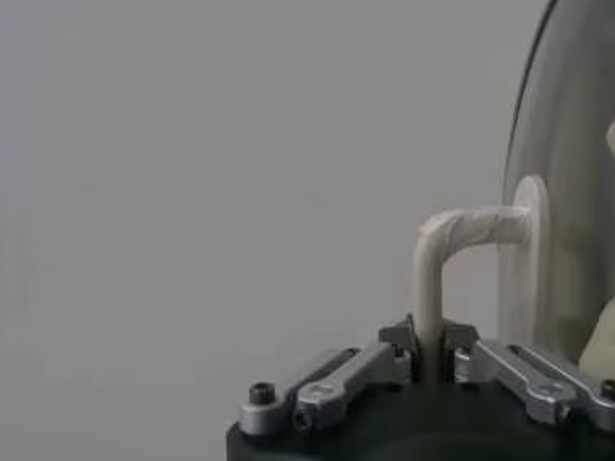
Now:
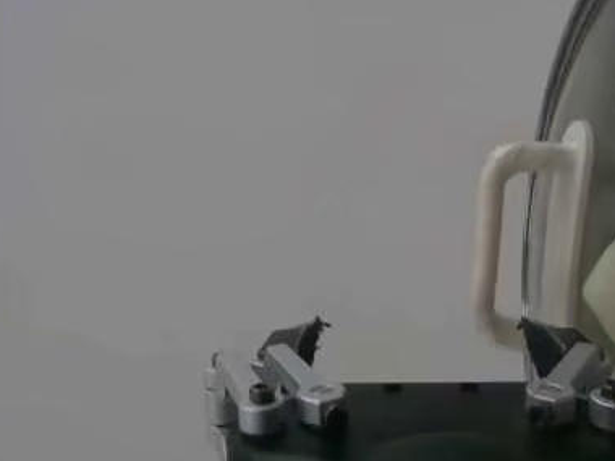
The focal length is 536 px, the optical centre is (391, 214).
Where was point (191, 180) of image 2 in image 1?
[147, 233]
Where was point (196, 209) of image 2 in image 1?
[153, 266]
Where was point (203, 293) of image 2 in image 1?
[163, 360]
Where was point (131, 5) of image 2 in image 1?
[75, 47]
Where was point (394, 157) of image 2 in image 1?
[367, 193]
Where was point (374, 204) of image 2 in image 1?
[349, 246]
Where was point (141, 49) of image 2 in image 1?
[87, 94]
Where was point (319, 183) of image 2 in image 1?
[287, 227]
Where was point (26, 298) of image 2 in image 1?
out of view
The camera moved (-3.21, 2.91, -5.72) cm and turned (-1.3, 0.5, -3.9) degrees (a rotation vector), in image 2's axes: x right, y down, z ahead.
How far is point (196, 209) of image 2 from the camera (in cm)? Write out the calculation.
Match in image 1: (153, 266)
Lens distortion: small
Corrected for the turn = (153, 266) rotated by (1.3, -0.5, 3.9) degrees = (145, 237)
Shift in x = 145 - 196 = -51 px
Pixels from centre = 145 - 391 = -246 px
Depth = (focal length * move right - pixels from centre * move ahead) / shift = (536 * (-3.21) - (-246) * (-5.72)) / (-51) = (-1720.56 - 1407.12) / (-51) = -3127.68 / (-51) = 61.3 cm
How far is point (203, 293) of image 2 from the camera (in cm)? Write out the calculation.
Match in image 1: (163, 360)
Lens distortion: small
Corrected for the turn = (163, 360) rotated by (1.3, -0.5, 3.9) degrees = (150, 332)
Shift in x = 150 - 203 = -53 px
Pixels from centre = 150 - 391 = -241 px
Depth = (focal length * move right - pixels from centre * move ahead) / shift = (536 * (-3.21) - (-241) * (-5.72)) / (-53) = (-1720.56 - 1378.52) / (-53) = -3099.08 / (-53) = 58.5 cm
